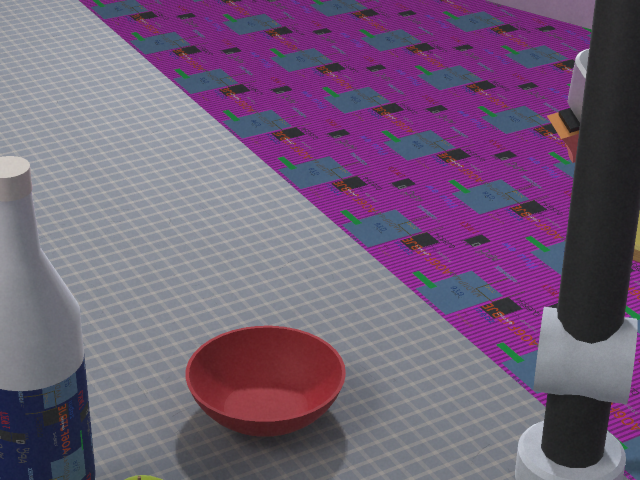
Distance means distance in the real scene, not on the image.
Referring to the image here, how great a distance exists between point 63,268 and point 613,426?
4.249 ft

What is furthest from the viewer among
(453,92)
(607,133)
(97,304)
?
(453,92)

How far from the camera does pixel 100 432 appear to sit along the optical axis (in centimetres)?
112.3

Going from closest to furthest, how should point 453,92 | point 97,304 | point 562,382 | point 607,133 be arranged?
point 607,133 < point 562,382 < point 97,304 < point 453,92

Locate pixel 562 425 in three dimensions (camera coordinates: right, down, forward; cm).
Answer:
(18.1, 13.9, 102.3)

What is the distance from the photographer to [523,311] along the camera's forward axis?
104.22 inches

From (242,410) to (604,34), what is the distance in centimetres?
44.2

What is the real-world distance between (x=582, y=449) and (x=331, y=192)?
2038 mm

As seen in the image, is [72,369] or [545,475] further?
[545,475]

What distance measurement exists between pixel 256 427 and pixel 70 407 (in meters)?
0.180

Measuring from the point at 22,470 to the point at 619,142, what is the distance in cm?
47.2

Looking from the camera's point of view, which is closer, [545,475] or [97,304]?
[545,475]

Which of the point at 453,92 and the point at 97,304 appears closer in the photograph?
the point at 97,304

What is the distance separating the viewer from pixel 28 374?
918mm

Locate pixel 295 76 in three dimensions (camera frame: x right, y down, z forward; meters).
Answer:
(-0.064, -0.427, 3.574)

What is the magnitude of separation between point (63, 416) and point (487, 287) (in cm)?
184.3

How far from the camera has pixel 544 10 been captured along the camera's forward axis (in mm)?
3944

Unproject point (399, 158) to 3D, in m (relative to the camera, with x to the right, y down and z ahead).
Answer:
(0.185, -0.190, 3.186)

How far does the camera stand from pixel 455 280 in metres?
2.739

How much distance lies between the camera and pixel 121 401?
1158 mm

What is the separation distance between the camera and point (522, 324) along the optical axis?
2.609 m

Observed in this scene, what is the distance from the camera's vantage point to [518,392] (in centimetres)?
117.5

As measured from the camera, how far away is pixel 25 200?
88.2cm
